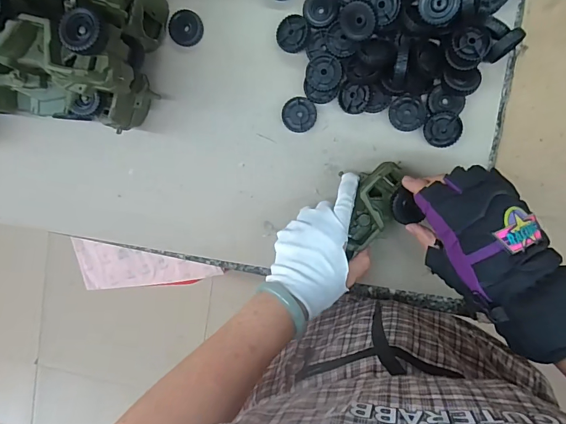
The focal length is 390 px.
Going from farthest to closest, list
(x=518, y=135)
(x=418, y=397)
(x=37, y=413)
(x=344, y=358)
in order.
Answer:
(x=37, y=413), (x=518, y=135), (x=344, y=358), (x=418, y=397)

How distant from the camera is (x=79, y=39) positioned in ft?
1.24

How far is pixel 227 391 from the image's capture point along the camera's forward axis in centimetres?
32.8

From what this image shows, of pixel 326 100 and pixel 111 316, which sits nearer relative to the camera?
pixel 326 100

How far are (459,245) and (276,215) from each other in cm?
24.7

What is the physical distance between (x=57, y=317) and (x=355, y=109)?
1616 mm

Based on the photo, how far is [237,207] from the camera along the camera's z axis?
1.742ft

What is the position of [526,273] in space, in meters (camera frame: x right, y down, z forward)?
(0.204, 0.052, 0.321)

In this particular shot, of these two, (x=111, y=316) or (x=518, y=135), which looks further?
(x=111, y=316)

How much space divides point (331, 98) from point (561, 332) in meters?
0.34

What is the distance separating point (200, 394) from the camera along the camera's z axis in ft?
1.05

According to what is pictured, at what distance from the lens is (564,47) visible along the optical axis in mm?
441

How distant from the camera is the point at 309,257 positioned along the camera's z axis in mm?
409

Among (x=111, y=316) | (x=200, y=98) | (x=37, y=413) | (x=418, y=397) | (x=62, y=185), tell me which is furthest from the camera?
(x=111, y=316)

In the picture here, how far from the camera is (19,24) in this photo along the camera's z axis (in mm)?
393

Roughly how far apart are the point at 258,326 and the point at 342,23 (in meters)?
0.35

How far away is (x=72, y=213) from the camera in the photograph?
1.927 ft

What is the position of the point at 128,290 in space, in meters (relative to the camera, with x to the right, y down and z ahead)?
(-0.766, 0.390, 1.974)

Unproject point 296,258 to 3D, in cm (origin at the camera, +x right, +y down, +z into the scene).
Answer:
(1.5, 4.9, 41.5)

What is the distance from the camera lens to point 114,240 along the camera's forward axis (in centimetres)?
57.3

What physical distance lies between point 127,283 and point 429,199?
0.70 meters

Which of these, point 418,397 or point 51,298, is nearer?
point 418,397

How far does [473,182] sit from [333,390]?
0.23 meters
